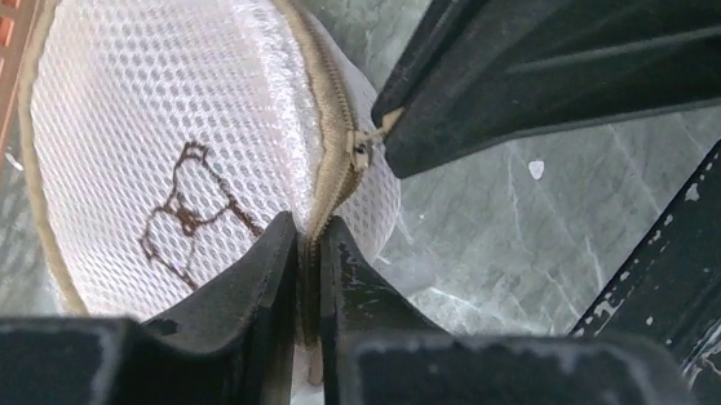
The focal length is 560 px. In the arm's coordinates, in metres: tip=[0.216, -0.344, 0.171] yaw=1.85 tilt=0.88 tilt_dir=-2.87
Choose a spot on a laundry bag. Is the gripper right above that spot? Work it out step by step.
Laundry bag: at (164, 79)
Going straight down, the gripper lands at: (325, 187)
Gap right in the picture ~ -0.046 m
Gap up in the picture ~ 0.040 m
Picture right, in the arm's axes = (cos(yaw), sin(yaw)) = (cos(1.85), sin(1.85)) = (-0.276, 0.961)
Picture up, in the arm's axes = (-sin(yaw), cos(yaw)) = (-0.961, -0.276)
Move = gap right * picture right + gap up * picture up = -0.046 * (-0.276, 0.961) + 0.040 * (-0.961, -0.276) = (-0.026, -0.055) m
New position = tip + move = (0.216, -0.344) + (-0.026, -0.055) = (0.190, -0.399) m
Length of the move = sqrt((-0.026)**2 + (-0.055)**2) = 0.061 m
Lined up (within 0.02 m)? 0.061 >= 0.02, so no
